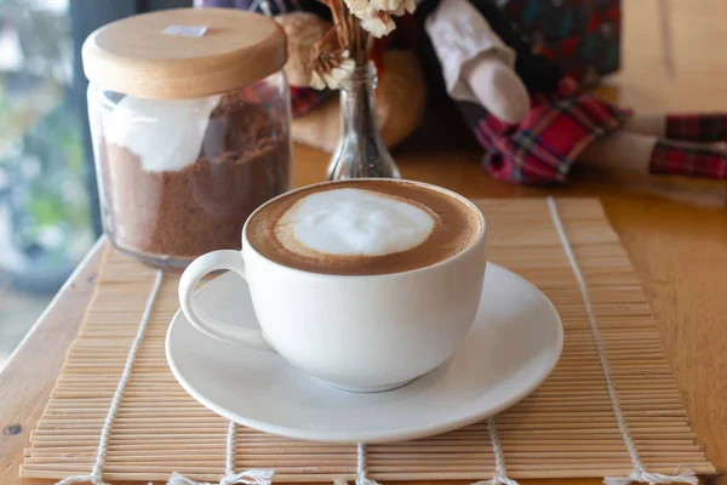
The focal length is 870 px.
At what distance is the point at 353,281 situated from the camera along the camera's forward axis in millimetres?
446

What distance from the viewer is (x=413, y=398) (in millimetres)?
497

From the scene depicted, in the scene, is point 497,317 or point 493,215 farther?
point 493,215

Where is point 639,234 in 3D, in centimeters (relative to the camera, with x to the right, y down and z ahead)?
(25, -1, 78)

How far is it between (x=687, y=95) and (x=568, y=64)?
0.56 feet

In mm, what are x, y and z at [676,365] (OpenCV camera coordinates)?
(209, 82, 578)

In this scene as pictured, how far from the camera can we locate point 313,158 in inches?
36.9

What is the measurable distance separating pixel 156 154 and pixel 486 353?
11.8 inches

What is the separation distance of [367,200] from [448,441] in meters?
0.15

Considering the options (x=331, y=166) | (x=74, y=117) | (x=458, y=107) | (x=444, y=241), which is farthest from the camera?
(x=74, y=117)

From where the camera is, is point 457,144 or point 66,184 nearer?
point 457,144

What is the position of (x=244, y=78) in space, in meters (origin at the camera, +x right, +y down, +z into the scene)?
(-0.09, -0.12, 0.64)

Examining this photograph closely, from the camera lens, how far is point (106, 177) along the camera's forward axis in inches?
28.0

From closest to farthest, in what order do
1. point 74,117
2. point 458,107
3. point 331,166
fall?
point 331,166 < point 458,107 < point 74,117

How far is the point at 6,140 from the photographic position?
1.38 m

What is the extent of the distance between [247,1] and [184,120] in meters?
0.29

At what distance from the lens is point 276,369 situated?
532mm

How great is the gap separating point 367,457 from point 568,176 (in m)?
0.51

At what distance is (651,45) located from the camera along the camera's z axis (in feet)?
4.31

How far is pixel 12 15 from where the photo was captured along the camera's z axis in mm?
1349

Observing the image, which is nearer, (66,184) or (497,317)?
(497,317)

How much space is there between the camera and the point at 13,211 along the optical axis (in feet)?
4.66

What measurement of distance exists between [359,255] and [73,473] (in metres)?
0.20
